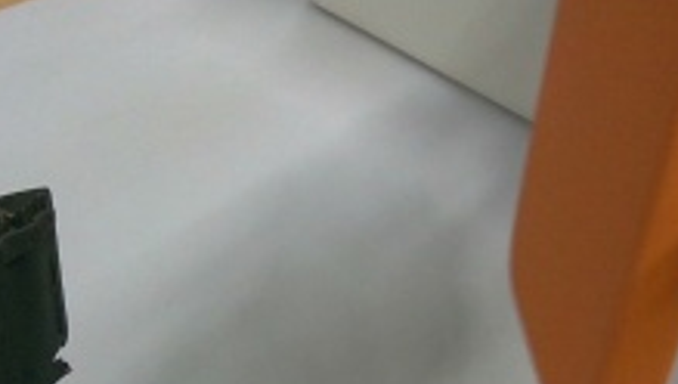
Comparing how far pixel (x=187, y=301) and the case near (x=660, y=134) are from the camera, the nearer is the case near (x=660, y=134).
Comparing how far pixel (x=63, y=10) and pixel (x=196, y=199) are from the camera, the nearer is pixel (x=196, y=199).
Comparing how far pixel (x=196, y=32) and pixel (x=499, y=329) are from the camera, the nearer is pixel (x=499, y=329).
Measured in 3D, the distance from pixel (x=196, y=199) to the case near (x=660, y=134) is 8.7 inches.
